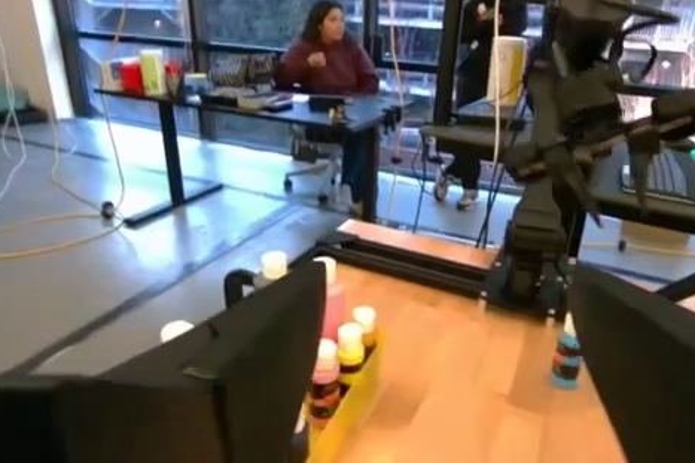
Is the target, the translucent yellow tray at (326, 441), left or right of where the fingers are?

Left

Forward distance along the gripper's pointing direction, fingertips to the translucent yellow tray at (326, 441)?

0.276 meters

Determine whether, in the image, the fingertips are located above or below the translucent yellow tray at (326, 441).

Above

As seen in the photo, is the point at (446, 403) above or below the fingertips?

Below

